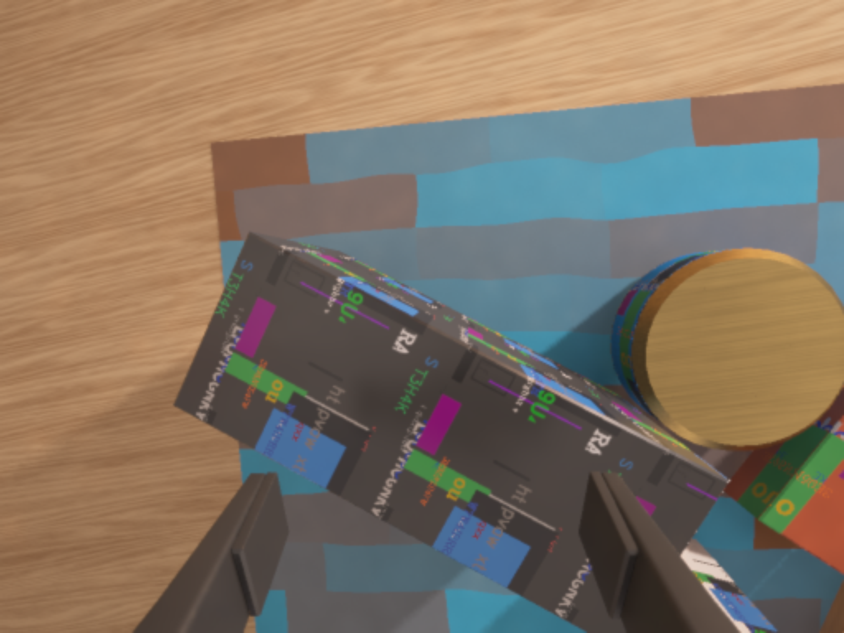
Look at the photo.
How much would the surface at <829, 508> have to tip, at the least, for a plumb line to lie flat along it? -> 90 degrees
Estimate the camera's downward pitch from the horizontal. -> 82 degrees
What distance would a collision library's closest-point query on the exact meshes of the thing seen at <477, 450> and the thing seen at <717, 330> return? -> 4 millimetres
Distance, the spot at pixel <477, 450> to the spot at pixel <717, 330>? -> 119 millimetres
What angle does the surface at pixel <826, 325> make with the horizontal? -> 0 degrees
